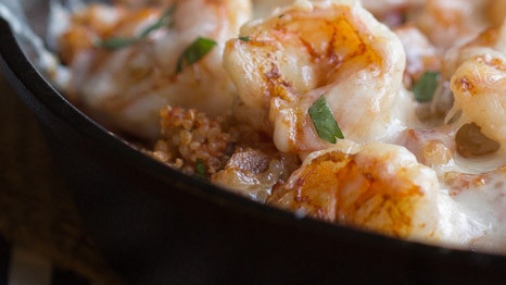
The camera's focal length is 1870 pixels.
The estimated length of the green herb garnish seen at [140, 36] is 2.1cm.
The camera sees the cooked shrimp seen at [372, 194] at a depth of 38.8cm.
The green herb garnish seen at [140, 36] is at a depth of 48.2cm.
